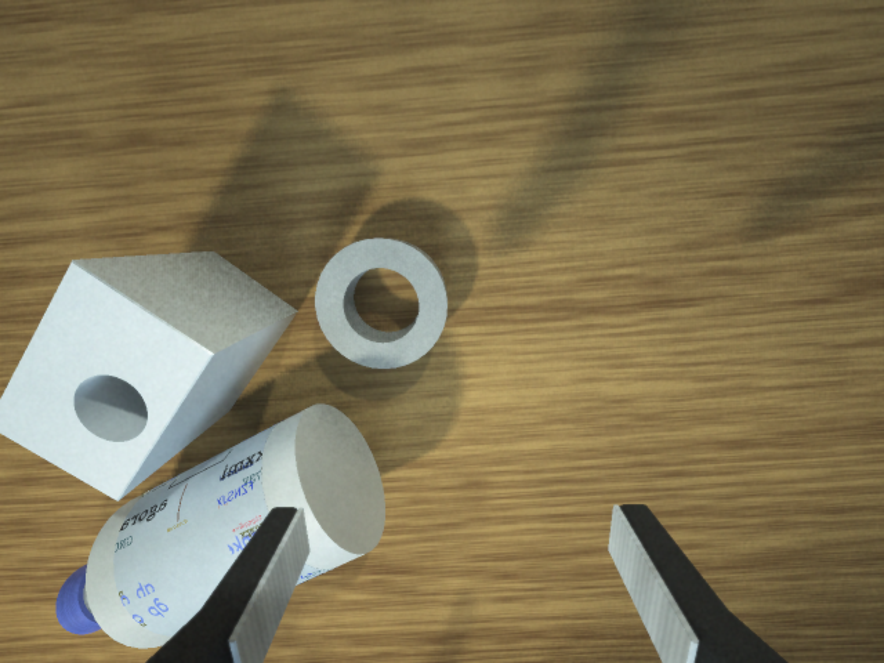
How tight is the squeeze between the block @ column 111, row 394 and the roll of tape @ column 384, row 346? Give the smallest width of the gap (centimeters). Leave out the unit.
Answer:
1.5
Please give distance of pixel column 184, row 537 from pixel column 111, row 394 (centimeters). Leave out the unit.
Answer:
5.8
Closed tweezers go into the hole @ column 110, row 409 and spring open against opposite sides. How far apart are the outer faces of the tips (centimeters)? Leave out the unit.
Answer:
2.3
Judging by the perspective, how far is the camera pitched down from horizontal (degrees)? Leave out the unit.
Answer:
76
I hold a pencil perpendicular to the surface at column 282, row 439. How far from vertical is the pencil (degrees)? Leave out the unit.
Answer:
68
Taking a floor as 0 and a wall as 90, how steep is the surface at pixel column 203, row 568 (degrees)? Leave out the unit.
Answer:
10
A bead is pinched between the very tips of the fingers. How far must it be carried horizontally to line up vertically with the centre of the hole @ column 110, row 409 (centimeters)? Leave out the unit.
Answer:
11.0
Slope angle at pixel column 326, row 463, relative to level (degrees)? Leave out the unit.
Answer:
90
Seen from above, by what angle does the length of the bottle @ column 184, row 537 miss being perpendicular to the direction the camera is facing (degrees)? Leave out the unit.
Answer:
28
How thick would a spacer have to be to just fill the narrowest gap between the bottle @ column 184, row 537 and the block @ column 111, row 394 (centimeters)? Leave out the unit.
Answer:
1.1
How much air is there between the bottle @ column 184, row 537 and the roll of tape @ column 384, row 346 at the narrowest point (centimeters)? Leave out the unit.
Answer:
2.6
